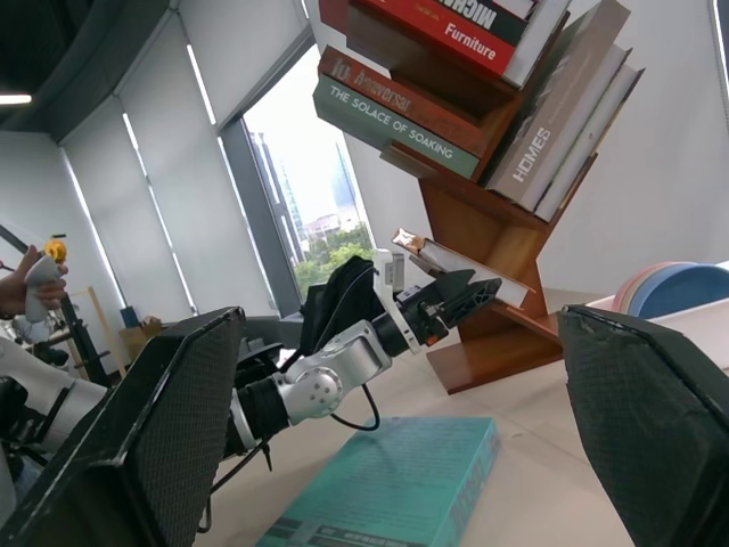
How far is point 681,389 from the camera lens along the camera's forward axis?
65 millimetres

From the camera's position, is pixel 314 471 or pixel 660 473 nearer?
pixel 660 473

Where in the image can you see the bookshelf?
(502,332)

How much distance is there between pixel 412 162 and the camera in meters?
0.582

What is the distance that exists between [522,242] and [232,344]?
62.2cm

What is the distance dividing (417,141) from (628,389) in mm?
514

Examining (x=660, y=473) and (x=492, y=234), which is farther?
(x=492, y=234)

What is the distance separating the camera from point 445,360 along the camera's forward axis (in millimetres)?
715

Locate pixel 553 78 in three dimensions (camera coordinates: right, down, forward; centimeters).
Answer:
(23.5, -23.5, 53.7)

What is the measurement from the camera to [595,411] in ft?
0.282

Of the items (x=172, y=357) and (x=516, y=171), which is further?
(x=516, y=171)

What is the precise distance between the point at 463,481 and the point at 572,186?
1.273 ft

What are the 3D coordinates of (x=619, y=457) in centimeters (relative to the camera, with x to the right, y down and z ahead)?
(4.6, 3.2, 7.8)

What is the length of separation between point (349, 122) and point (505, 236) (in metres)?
0.311

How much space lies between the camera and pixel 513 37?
526mm

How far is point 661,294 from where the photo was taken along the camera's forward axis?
1.564ft

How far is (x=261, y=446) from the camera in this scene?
0.478m

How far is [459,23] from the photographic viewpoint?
1.695ft
